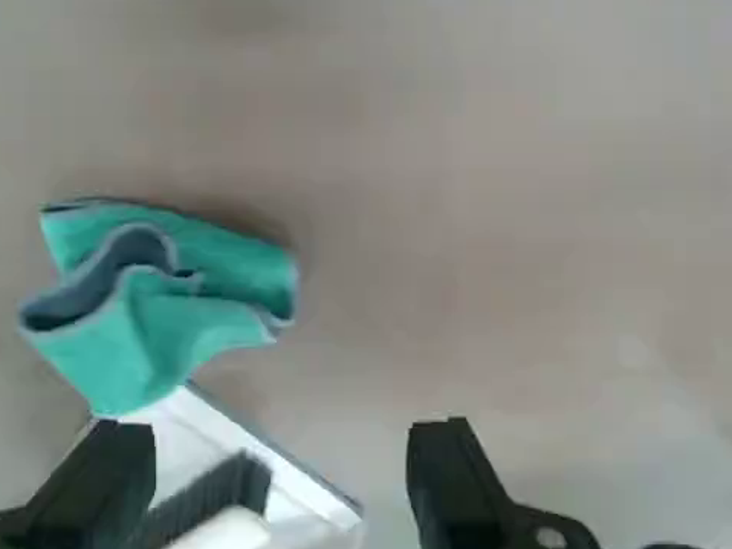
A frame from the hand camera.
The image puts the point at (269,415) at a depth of 40.1 cm.
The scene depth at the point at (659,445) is 48.5 cm.
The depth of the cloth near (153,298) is 28.2 cm.
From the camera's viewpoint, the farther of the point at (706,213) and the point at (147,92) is the point at (706,213).
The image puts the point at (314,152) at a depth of 30.5 cm.
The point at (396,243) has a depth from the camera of 34.4 cm.
